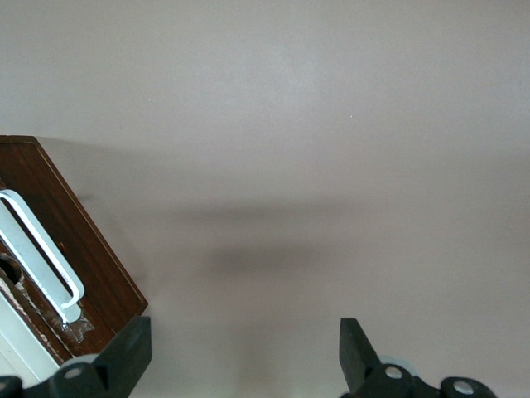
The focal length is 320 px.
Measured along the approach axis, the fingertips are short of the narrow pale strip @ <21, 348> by 20 cm.
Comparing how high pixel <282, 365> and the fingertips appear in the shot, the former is lower.
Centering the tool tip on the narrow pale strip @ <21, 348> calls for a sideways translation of 28 cm left.
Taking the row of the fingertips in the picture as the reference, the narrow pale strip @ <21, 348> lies below it.
